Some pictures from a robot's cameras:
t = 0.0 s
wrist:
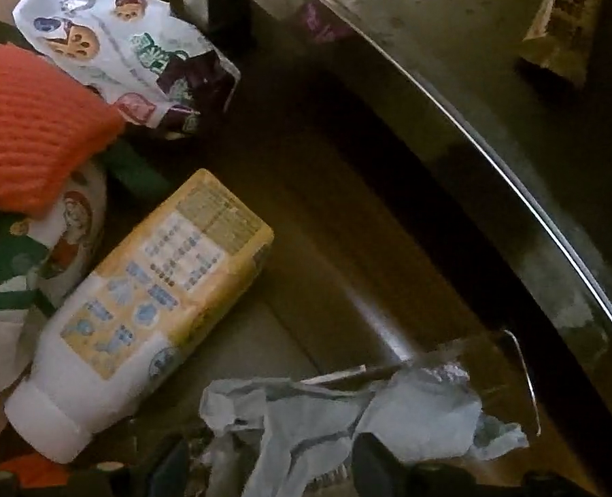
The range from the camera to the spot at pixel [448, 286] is 10 inches.
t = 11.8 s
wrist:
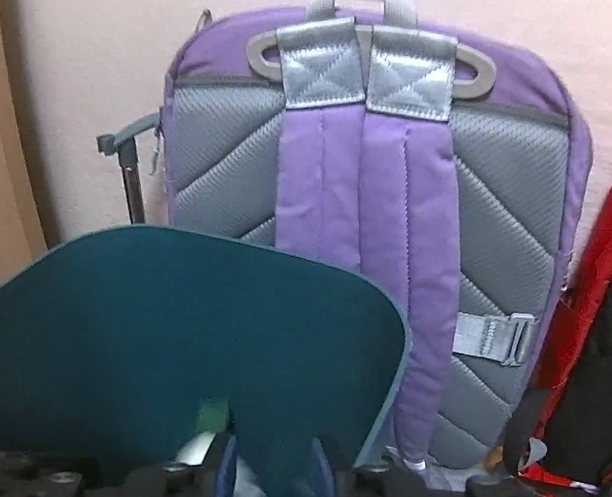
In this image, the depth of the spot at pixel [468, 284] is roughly 13 inches.
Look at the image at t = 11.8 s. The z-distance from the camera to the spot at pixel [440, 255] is 12 inches.
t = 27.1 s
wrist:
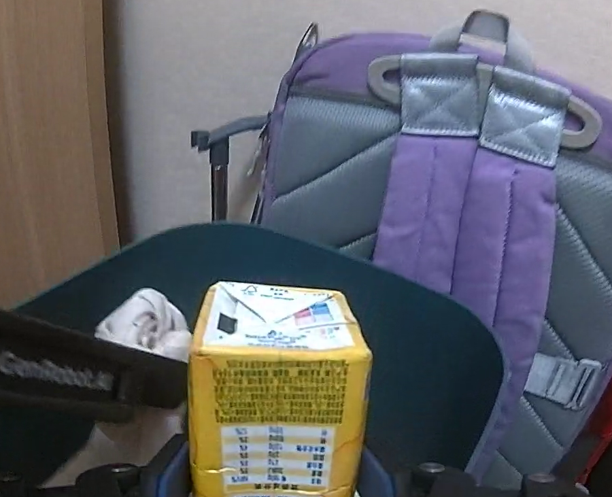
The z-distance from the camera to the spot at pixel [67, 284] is 10 inches.
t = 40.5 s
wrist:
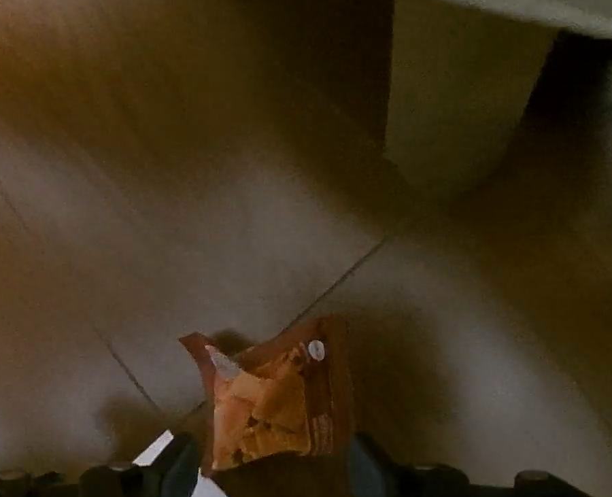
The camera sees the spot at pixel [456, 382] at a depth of 8 inches.
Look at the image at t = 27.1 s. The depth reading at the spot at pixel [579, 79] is 16 inches.
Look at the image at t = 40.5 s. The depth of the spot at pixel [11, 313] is 9 inches.
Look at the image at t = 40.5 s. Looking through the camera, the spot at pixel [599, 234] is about 8 inches away.
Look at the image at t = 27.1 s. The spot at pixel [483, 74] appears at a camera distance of 11 inches.
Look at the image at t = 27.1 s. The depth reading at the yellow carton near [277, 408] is 4 inches.
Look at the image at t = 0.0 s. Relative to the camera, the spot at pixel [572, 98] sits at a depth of 6 inches.
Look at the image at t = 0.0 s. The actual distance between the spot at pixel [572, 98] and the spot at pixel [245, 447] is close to 7 inches.
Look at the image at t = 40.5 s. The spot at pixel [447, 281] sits 8 inches from the camera.
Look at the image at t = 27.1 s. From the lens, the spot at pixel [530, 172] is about 11 inches away.
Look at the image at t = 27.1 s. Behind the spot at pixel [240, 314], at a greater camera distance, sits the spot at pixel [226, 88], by 19 inches.
